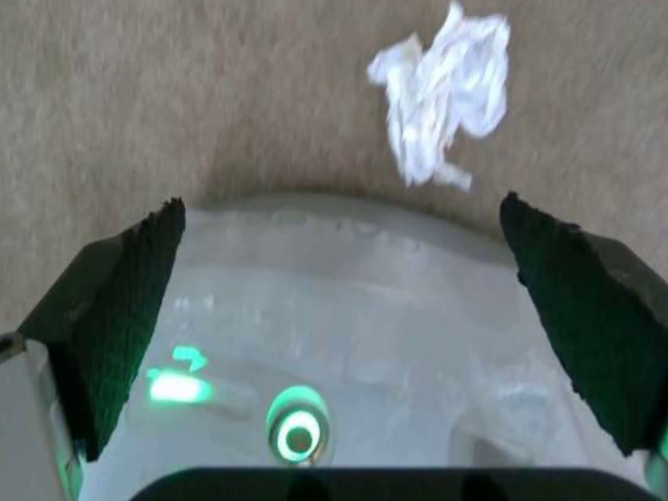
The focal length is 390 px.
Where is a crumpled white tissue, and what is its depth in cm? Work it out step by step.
Position in the image: (444, 89)
Edges: (384, 91), (507, 98)
Apparent size = sqrt((507 - 384)**2 + (98 - 91)**2) = 123 px
Actual size ~ 8.2 cm
Depth = focal length * actual size / apparent size = 390 * 8.2 / 123 = 26.0 cm
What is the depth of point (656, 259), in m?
0.272
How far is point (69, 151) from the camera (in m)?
0.422
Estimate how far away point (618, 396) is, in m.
0.079
